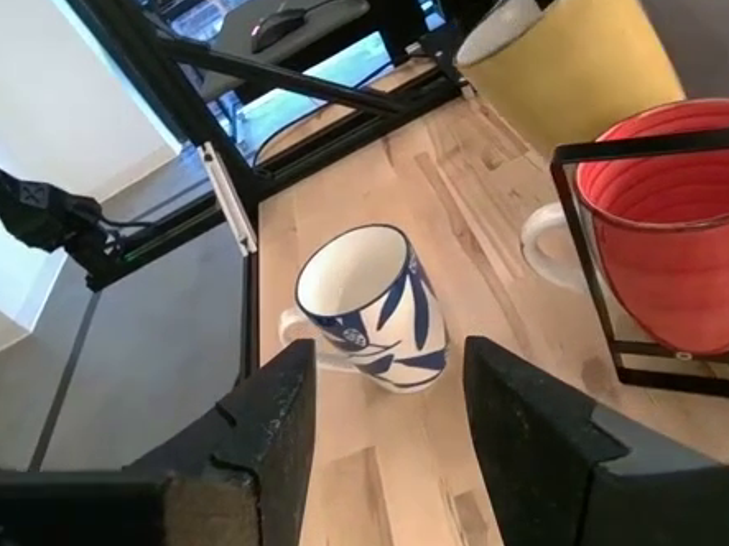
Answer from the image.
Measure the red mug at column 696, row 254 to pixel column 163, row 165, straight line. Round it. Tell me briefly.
I get 367 centimetres.

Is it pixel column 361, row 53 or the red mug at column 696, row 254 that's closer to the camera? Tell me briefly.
It looks like the red mug at column 696, row 254 is nearer.

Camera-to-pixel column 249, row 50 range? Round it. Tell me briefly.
I'd say 102 centimetres.

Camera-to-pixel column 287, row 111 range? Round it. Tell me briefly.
Depth: 88 centimetres.

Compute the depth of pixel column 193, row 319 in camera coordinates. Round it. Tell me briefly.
Depth: 228 centimetres.

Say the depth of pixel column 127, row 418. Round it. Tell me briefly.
It's about 202 centimetres away.

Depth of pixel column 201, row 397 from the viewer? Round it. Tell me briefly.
Its depth is about 191 centimetres.

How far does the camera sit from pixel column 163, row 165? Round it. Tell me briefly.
It's 350 centimetres away.

